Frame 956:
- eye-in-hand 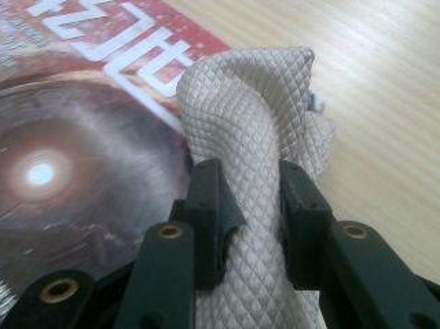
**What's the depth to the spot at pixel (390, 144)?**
14.3 centimeters.

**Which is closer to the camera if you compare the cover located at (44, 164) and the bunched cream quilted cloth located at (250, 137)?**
The bunched cream quilted cloth.

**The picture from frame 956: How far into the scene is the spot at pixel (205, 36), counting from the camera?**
15.3 centimeters.

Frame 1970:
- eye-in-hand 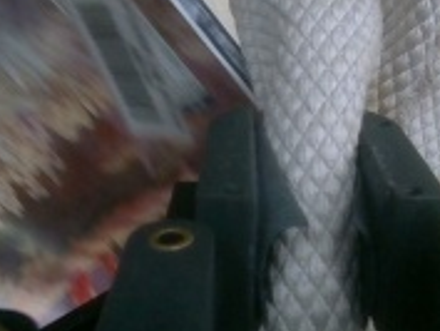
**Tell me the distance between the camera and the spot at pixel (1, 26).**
12.8 centimeters.

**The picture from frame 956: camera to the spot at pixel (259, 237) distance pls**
7.4 centimeters.

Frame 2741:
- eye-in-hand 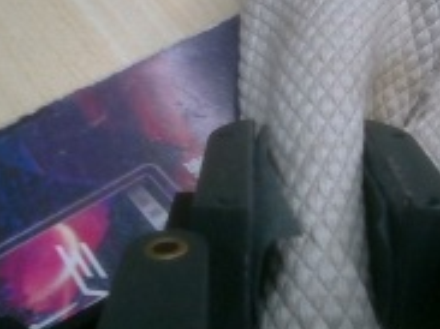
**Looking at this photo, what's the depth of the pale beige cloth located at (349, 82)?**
8.3 centimeters.

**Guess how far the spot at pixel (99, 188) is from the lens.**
11.3 centimeters.

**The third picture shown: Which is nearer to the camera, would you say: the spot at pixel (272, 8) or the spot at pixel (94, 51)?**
The spot at pixel (272, 8).

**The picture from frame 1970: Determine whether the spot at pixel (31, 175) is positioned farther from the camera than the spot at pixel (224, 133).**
Yes.

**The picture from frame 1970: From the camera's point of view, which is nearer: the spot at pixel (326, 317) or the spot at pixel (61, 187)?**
The spot at pixel (326, 317).

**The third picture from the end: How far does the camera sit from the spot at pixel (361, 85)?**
15.8 centimeters.

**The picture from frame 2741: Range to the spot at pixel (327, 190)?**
7.8 centimeters.

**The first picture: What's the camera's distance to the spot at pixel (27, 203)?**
10.6 centimeters.

